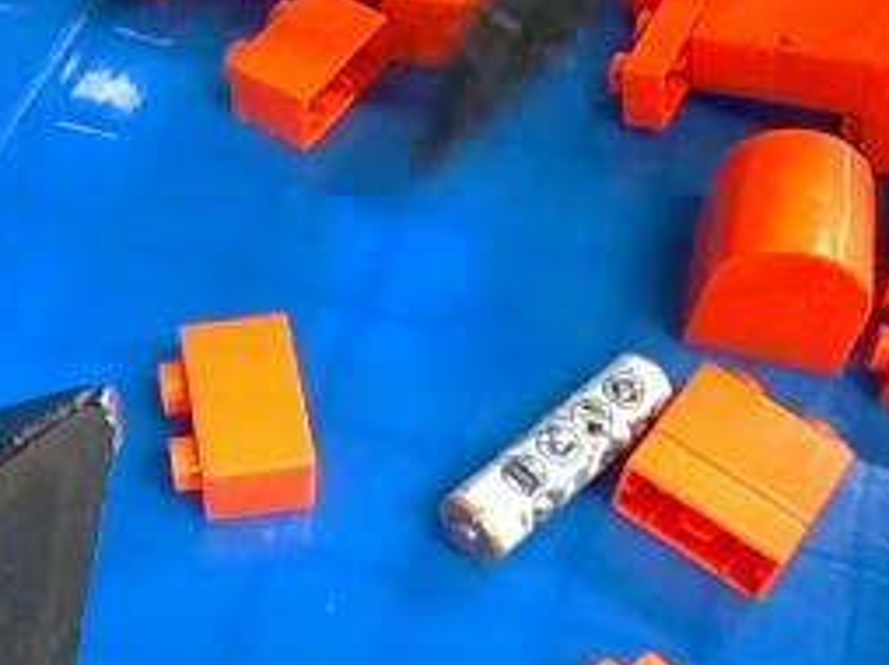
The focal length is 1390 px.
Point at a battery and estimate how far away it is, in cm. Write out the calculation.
Position in the image: (554, 460)
Edge pixels: (456, 544), (660, 367)
Apparent span = √((660 − 456)² + (544 − 367)²) = 270 px
Real span ≈ 4.6 cm
Depth = focal length × real span ÷ apparent span = 1390 × 4.6 ÷ 270 = 23.7 cm
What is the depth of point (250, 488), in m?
0.217
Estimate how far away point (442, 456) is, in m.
0.234
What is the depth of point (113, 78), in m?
0.277
